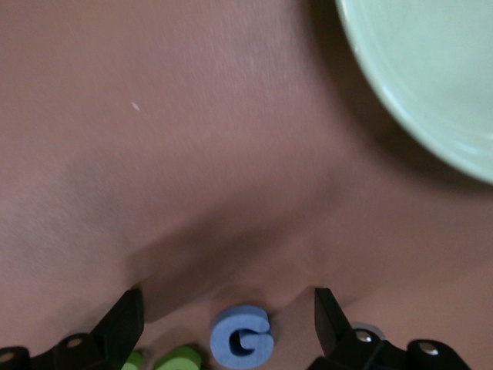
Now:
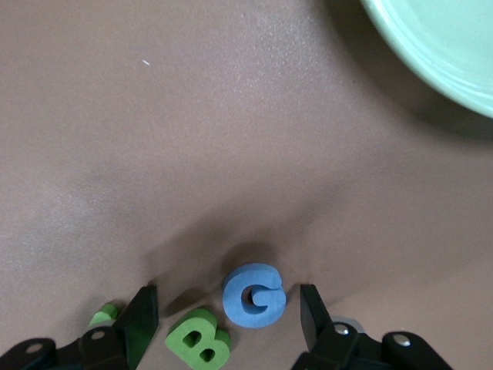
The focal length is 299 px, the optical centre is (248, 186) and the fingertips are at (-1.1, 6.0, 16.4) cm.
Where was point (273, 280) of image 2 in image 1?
[261, 324]
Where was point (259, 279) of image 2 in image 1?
[247, 323]
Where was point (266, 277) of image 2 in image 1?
[254, 321]
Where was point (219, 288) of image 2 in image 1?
[207, 328]
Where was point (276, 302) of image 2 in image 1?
[263, 345]
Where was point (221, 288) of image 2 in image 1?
[209, 329]
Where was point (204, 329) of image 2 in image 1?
[188, 369]
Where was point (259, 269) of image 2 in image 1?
[248, 313]
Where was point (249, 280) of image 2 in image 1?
[238, 323]
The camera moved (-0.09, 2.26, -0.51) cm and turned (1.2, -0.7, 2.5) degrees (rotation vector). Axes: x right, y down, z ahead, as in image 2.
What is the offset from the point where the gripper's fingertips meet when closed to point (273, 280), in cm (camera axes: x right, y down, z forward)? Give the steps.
Match in image 1: (261, 324)
Lens distortion: small
Corrected for the turn = (261, 324) rotated by (-1.2, 0.7, -2.5) degrees = (271, 331)
Parallax in y = 331 - 280 = 51 px
Pixels from centre = 331 - 186 = 145 px
Depth = (focal length * move down - pixels from centre * move ahead) / parallax = (299 * 2.26 - 145 * (-0.51)) / 51 = (675.74 - (-73.95)) / 51 = 749.69 / 51 = 14.7 cm
Right of the camera = (x - centre x) * depth / focal length = (273 - 248) * 14.7 / 299 = 1.2 cm
Down from the camera = (y - centre y) * depth / focal length = (280 - 186) * 14.7 / 299 = 4.6 cm
From the fingertips = (right, down, depth) - fingertips = (1.2, 4.6, 14.7) - (-1.1, 6.0, 16.4) = (2.3, -1.4, -1.7) cm
If I closed now, would that point be between the fingertips? maybe
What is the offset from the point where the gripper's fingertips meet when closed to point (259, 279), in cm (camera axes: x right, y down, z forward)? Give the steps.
Match in image 1: (247, 323)
Lens distortion: small
Corrected for the turn = (247, 323) rotated by (-1.2, 0.7, -2.5) degrees = (257, 331)
Parallax in y = 331 - 279 = 52 px
Pixels from centre = 331 - 186 = 145 px
Depth = (focal length * move down - pixels from centre * move ahead) / parallax = (299 * 2.26 - 145 * (-0.51)) / 52 = (675.74 - (-73.95)) / 52 = 749.69 / 52 = 14.4 cm
Right of the camera = (x - centre x) * depth / focal length = (259 - 248) * 14.4 / 299 = 0.5 cm
Down from the camera = (y - centre y) * depth / focal length = (279 - 186) * 14.4 / 299 = 4.5 cm
From the fingertips = (right, down, depth) - fingertips = (0.5, 4.5, 14.4) - (-1.1, 6.0, 16.4) = (1.6, -1.5, -2.0) cm
If I closed now, would that point be between the fingertips? maybe
